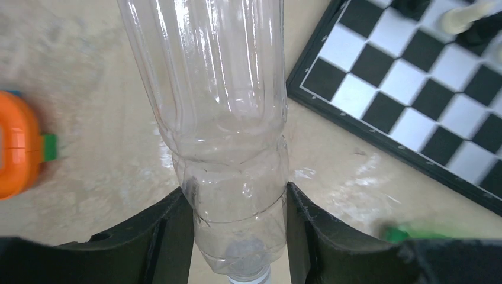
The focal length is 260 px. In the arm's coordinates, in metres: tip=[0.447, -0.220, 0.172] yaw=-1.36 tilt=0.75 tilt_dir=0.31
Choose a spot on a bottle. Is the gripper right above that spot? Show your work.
Bottle: at (203, 119)
Where the gripper would land: (241, 185)
Gap right in the picture: about -0.013 m
Gap up in the picture: about 0.038 m
Picture right, in the arm's axes = (cos(yaw), sin(yaw)) = (cos(-1.36), sin(-1.36)) = (0.209, -0.978)
Picture up, in the arm's axes = (-sin(yaw), cos(yaw)) = (0.978, 0.209)
Move = gap right * picture right + gap up * picture up = -0.013 * (0.209, -0.978) + 0.038 * (0.978, 0.209) = (0.034, 0.021) m
Target = tip + move = (0.447, -0.220) + (0.034, 0.021) = (0.481, -0.199) m
Distance to move = sqrt(0.034^2 + 0.021^2) = 0.040 m
Lined up (within 0.02 m)? 0.040 >= 0.02, so no
